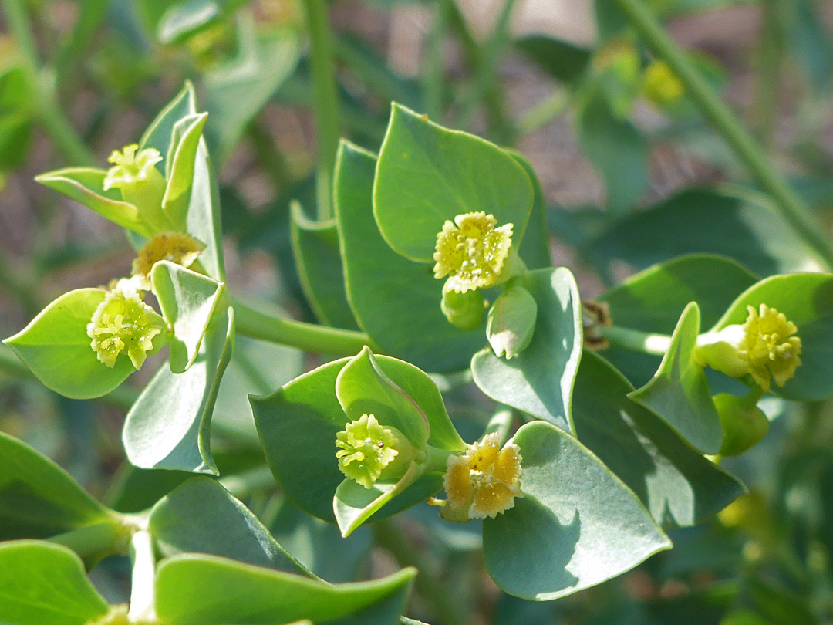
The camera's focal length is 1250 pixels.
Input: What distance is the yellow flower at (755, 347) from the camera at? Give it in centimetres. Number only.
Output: 8
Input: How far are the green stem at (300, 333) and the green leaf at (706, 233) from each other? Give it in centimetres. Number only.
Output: 4
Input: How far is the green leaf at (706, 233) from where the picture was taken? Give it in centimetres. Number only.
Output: 11
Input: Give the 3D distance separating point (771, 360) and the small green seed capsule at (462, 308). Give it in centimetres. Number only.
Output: 2
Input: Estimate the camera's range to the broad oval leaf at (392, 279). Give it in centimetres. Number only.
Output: 9
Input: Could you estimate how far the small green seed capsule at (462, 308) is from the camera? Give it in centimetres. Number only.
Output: 8
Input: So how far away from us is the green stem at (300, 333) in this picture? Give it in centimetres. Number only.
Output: 8
